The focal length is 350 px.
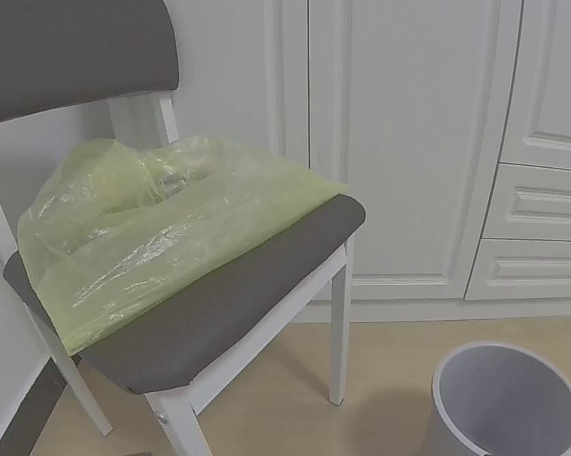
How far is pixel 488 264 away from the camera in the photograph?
0.781m

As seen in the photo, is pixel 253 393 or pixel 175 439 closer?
pixel 175 439

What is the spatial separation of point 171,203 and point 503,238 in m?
0.745

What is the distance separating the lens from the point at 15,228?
65.4 centimetres

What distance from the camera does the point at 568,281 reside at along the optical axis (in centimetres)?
78.0

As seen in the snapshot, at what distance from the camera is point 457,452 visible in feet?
1.142

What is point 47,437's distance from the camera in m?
0.596

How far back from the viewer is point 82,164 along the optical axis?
37.2 centimetres

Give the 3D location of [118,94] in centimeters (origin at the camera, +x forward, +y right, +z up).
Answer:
(53.3, -26.6, 21.9)

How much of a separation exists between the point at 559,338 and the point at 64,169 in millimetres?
1138

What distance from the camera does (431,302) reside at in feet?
2.788

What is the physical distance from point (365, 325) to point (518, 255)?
17.14 inches

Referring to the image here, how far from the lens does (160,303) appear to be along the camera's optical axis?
274mm

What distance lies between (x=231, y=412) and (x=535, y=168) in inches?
33.18

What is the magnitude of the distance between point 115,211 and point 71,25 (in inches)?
11.82

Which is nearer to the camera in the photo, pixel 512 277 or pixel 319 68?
pixel 319 68

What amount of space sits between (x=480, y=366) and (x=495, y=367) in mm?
25

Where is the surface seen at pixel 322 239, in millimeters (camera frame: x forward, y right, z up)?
(392, 41, -12)

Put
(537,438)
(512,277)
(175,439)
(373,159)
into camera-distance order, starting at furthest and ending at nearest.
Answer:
(512,277), (373,159), (537,438), (175,439)

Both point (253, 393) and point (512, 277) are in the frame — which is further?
point (512, 277)

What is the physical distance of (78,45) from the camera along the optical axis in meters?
0.451

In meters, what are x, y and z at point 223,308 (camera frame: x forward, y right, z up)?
(0.277, -0.051, -0.064)

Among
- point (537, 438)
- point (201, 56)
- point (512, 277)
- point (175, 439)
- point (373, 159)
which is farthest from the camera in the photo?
point (512, 277)
